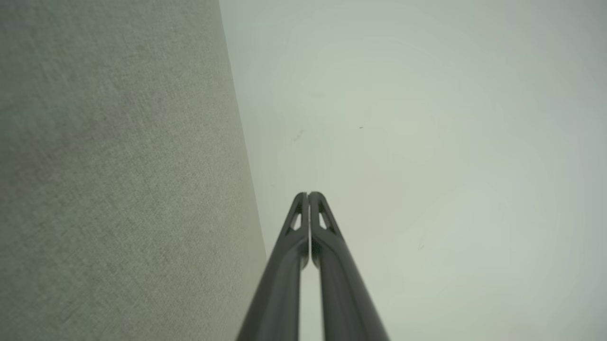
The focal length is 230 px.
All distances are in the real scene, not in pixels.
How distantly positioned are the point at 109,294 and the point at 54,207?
58 millimetres

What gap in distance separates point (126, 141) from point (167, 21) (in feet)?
0.301

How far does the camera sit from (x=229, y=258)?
0.268 m

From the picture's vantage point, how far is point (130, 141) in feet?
0.423

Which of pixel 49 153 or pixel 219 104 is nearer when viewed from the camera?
pixel 49 153

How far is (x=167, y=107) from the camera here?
0.157 metres

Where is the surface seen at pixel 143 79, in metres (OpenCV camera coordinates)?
(-0.094, -0.050, 0.137)

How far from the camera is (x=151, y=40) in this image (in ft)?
0.470

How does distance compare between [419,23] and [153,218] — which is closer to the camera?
[153,218]

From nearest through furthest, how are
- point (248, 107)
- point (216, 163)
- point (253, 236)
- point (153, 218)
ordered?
point (153, 218)
point (216, 163)
point (253, 236)
point (248, 107)

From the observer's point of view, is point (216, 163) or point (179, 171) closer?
point (179, 171)

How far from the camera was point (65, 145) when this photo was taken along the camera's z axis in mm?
98

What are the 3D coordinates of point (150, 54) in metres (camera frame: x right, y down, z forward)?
(-0.094, -0.067, 0.143)

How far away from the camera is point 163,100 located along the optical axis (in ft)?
0.504

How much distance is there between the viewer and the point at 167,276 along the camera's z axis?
0.162 meters

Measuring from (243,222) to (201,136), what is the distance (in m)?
0.154

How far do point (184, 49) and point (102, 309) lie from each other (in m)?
0.174

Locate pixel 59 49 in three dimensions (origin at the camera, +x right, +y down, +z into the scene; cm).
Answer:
(-10.4, -4.8, 9.4)

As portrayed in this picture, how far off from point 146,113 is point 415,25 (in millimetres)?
491

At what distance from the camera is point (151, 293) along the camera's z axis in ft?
0.487

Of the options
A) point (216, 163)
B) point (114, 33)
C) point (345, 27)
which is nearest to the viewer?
point (114, 33)

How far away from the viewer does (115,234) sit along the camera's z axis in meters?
0.122

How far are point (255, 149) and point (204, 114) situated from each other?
0.425 meters
